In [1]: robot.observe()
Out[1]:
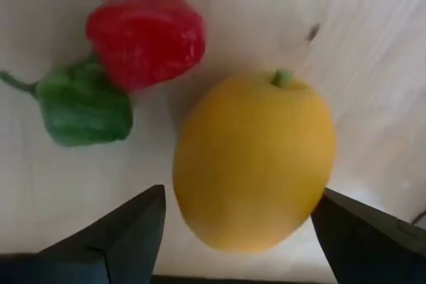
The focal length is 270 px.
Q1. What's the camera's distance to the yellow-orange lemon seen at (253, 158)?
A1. 7.6 centimeters

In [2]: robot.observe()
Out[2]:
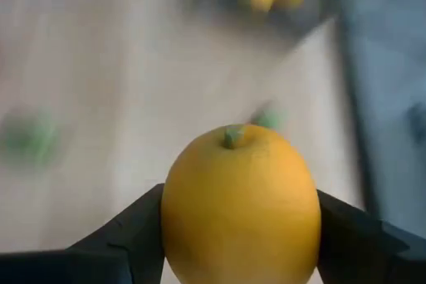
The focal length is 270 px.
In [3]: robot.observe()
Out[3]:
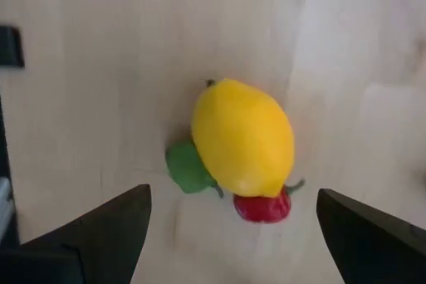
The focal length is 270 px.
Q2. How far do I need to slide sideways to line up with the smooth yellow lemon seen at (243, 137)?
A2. 0.5 centimeters to the right

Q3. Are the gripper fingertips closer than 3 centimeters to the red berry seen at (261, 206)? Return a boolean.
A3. false

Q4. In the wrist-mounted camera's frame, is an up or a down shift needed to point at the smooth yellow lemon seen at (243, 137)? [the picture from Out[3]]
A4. up

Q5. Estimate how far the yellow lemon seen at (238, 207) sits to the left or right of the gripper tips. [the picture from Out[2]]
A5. 0.3 centimeters to the left

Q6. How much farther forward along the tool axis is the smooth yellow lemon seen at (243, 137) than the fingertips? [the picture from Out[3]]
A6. 2.9 centimeters

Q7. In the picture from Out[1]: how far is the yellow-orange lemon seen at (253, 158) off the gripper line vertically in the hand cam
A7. 2.7 centimeters up

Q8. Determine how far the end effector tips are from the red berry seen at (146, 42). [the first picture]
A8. 6.6 centimeters

